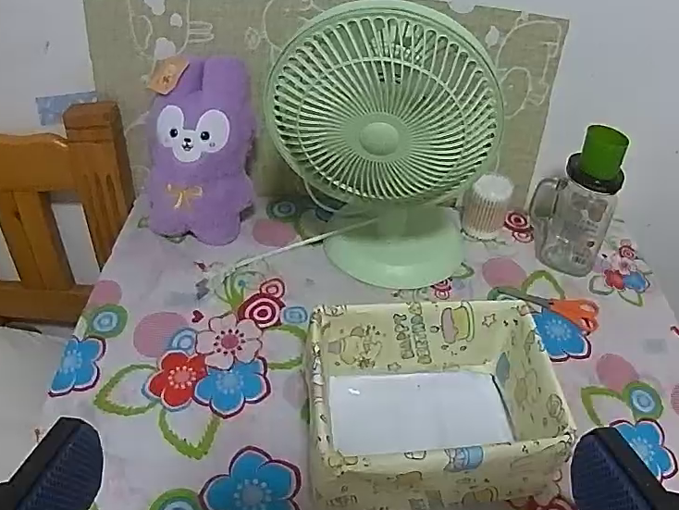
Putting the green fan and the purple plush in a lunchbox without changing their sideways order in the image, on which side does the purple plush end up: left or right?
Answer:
left
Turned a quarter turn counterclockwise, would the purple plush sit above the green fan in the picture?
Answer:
no
